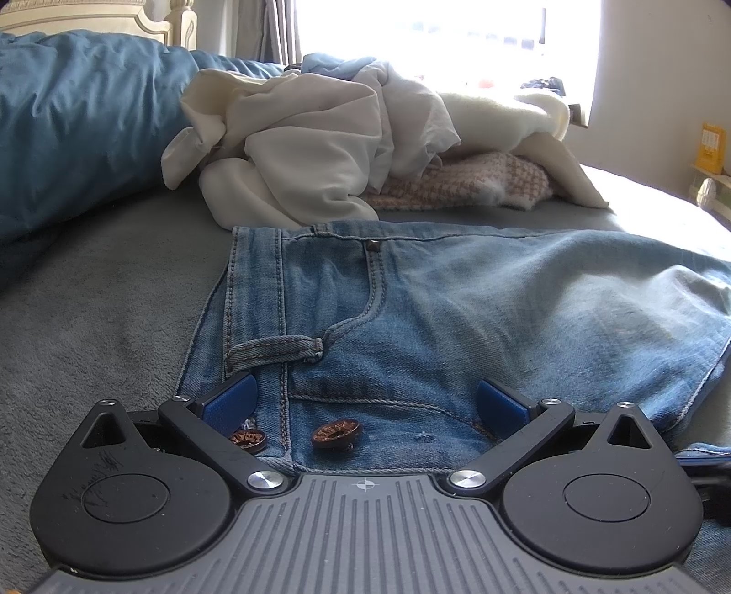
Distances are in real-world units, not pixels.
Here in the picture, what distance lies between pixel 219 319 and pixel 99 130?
27.8cm

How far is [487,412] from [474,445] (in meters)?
0.015

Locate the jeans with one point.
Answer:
(410,320)

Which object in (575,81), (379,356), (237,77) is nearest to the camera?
(379,356)

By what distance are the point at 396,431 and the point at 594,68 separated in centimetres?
189.6

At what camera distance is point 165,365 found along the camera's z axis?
15.4 cm

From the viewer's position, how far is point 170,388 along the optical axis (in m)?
0.142

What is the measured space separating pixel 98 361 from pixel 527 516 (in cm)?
20.6

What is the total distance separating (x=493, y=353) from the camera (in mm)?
157

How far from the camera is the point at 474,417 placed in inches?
5.36

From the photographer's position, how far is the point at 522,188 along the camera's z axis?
1.210ft

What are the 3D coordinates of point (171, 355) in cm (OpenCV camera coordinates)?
(-10.3, 2.9, 15.9)

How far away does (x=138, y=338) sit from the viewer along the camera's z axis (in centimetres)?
16.6

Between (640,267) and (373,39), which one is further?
(373,39)

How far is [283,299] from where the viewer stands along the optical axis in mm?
190

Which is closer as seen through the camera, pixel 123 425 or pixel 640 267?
pixel 123 425

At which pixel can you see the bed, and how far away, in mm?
[91, 320], 174 mm

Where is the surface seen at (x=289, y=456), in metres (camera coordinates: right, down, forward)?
(-0.030, 0.061, 0.122)

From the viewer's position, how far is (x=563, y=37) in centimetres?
137.1
